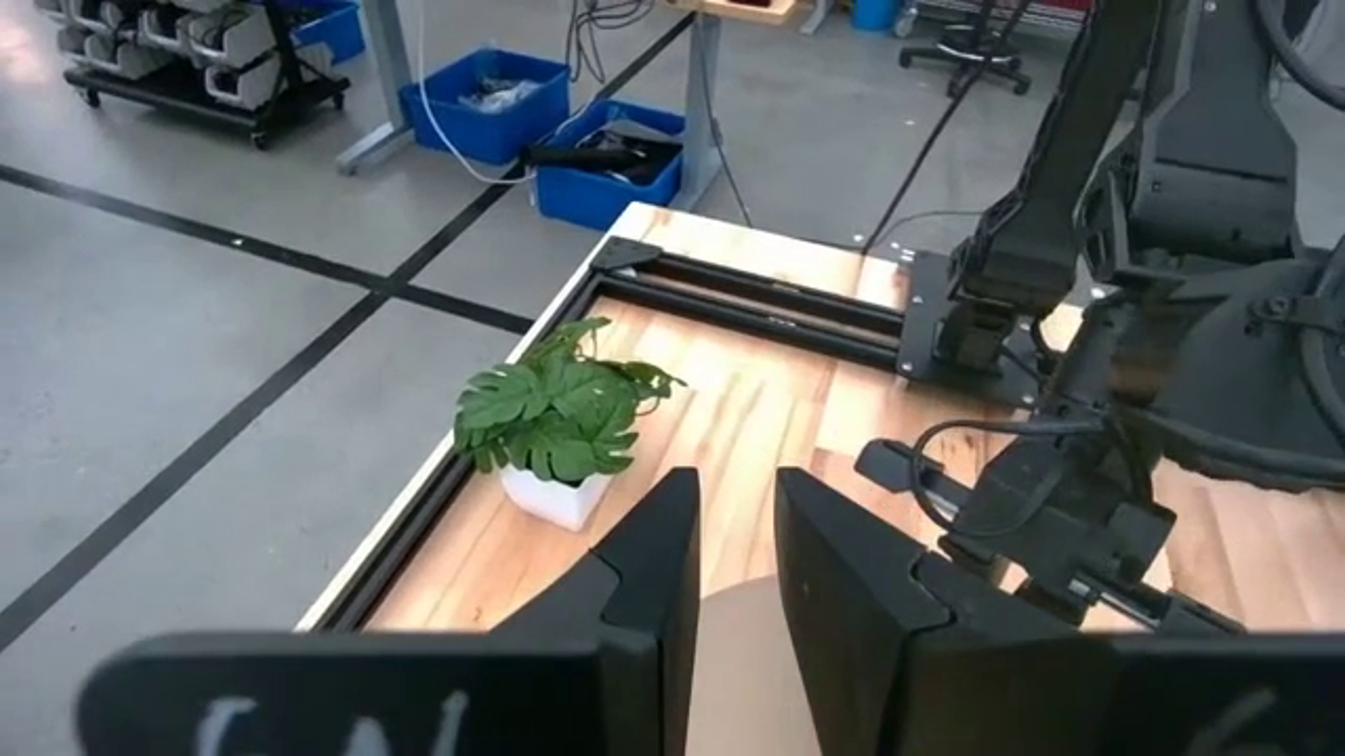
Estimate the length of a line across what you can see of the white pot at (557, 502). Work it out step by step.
True span ≈ 6.2 cm
Edge pixels: (509, 495), (595, 503)
Span in the image = √((595 - 509)² + (503 - 495)²) = 86 px
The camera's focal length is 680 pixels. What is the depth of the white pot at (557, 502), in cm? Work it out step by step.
Depth = focal length × true span / span in the image = 680 × 6.2 / 86 = 49.0 cm
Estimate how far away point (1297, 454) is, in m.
0.223
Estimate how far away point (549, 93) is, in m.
2.618
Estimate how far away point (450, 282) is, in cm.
206.8
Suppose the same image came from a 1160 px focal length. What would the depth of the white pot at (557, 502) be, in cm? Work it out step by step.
Depth = focal length × true span / span in the image = 1160 × 6.2 / 86 = 83.6 cm
